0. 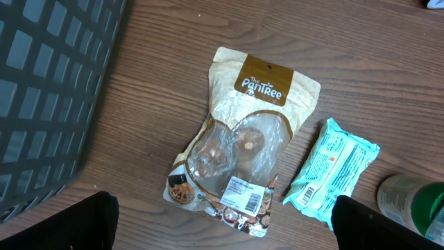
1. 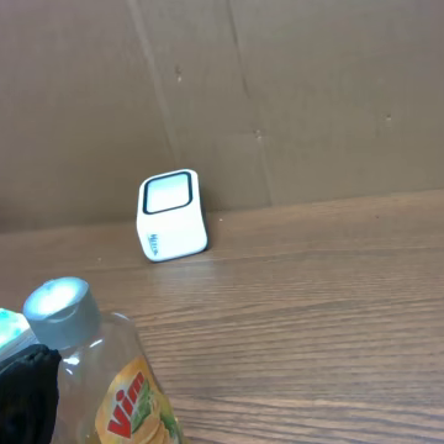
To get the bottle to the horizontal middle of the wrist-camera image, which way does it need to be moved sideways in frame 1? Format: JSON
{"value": "right"}
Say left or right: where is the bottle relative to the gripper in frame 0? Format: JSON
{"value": "right"}
